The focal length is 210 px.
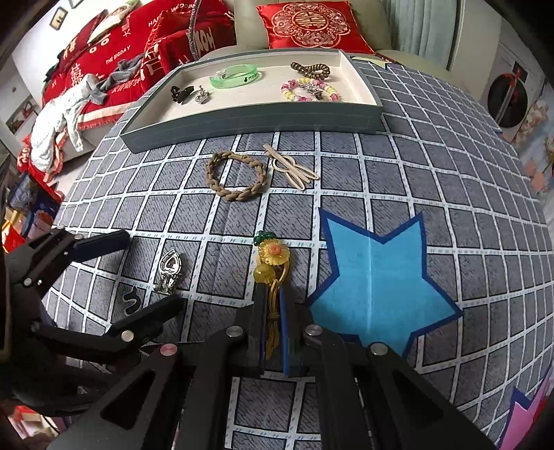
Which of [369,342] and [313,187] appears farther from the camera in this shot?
[313,187]

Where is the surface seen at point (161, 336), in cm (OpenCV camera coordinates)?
(-7.8, 7.1, 12.5)

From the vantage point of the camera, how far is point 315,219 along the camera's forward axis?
0.15m

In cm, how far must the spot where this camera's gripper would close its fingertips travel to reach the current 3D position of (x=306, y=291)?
2.1

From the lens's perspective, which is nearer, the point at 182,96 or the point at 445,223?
the point at 445,223

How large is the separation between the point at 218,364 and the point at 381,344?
0.06 metres

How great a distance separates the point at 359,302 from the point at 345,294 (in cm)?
1.1

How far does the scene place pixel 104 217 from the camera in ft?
0.60

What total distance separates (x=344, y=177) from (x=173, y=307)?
160 millimetres

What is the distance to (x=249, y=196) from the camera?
0.16 m

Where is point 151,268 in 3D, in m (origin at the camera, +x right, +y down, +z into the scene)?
(-0.095, 0.025, 0.148)

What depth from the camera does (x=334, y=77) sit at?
0.24 meters

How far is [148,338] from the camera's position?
3.85 inches

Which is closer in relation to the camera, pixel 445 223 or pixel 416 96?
pixel 445 223

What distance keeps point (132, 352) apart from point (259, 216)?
0.12m

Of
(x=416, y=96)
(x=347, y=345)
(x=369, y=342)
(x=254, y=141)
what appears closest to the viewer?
(x=347, y=345)

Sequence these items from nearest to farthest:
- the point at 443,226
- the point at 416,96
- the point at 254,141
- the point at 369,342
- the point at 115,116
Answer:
the point at 369,342
the point at 443,226
the point at 254,141
the point at 416,96
the point at 115,116

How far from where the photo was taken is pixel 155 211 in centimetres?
17.2

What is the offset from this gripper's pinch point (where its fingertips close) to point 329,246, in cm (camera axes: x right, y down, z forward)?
(3.8, -3.0, 1.0)

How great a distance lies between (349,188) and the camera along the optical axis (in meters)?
0.16

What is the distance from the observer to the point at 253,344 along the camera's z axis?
0.08 meters

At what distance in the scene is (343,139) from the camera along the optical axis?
18.2cm

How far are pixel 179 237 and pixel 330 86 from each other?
0.818 feet

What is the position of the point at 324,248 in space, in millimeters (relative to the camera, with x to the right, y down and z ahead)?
(35, 8, 140)

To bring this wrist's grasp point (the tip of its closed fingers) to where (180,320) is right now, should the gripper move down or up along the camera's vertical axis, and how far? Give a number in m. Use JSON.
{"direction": "down", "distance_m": 0.021}

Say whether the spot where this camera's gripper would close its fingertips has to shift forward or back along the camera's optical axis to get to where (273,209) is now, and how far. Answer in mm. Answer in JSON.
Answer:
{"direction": "forward", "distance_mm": 28}

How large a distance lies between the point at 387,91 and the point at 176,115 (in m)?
0.31
